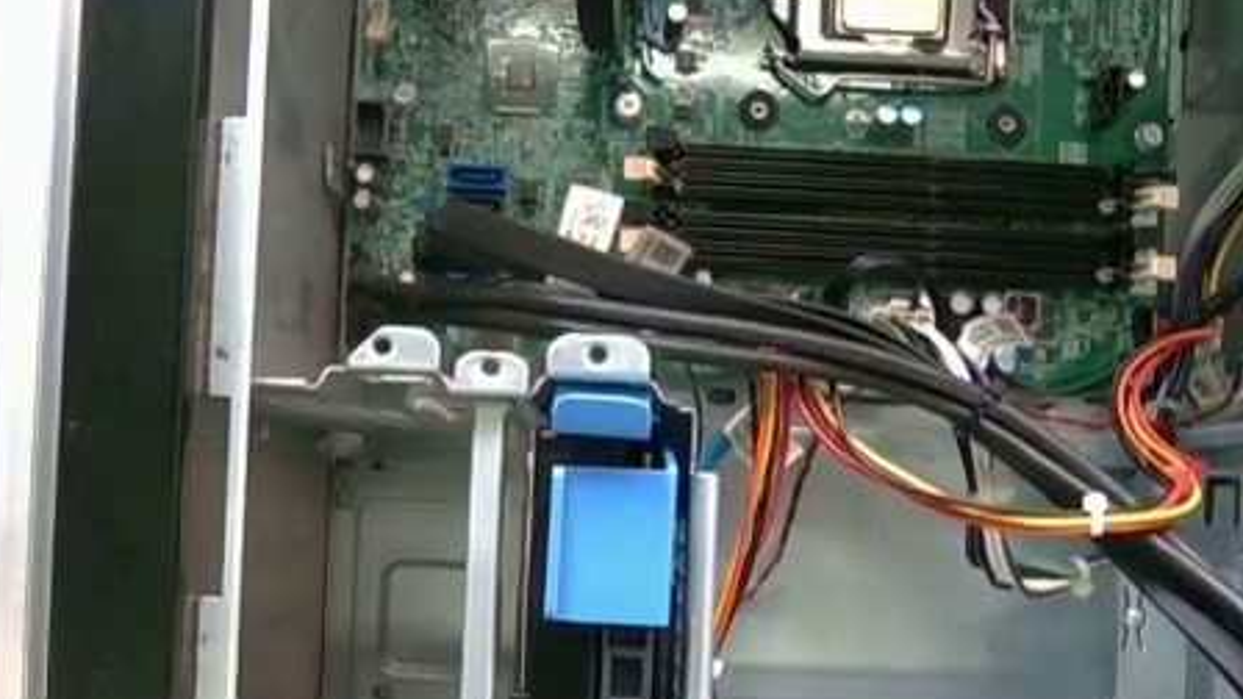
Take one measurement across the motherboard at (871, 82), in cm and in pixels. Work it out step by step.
Physical size ≈ 24.5 cm
Edges: (358, 59), (1170, 96)
Size in pixels = sqrt((1170 - 358)^2 + (96 - 59)^2) = 813 px
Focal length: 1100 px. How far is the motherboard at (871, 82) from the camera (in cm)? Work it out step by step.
Depth = focal length * physical size / size in pixels = 1100 * 24.5 / 813 = 33.1 cm
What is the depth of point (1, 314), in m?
0.338
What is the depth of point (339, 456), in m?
0.336
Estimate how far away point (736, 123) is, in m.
0.327
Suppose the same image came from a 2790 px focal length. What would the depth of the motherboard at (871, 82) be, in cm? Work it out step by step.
Depth = focal length * physical size / size in pixels = 2790 * 24.5 / 813 = 84.1 cm
